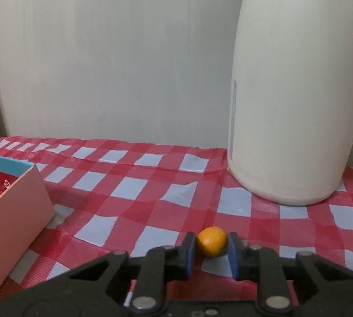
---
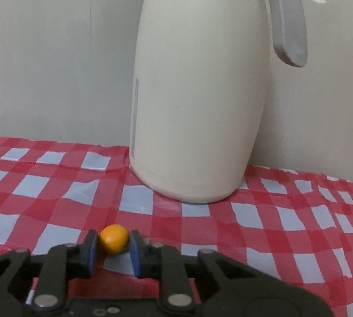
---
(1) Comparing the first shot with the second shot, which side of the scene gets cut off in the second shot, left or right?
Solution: Left.
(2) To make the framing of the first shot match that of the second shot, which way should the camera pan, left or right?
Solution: Right.
